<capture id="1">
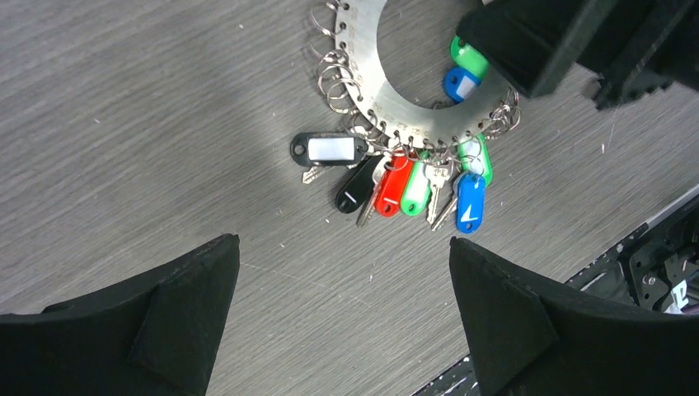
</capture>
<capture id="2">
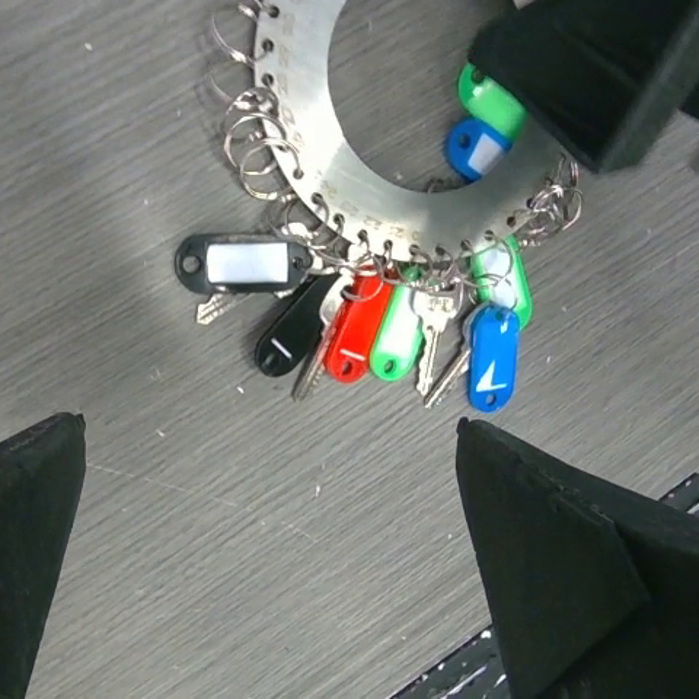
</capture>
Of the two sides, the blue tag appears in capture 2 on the right.
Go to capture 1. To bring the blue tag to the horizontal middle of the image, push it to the left.
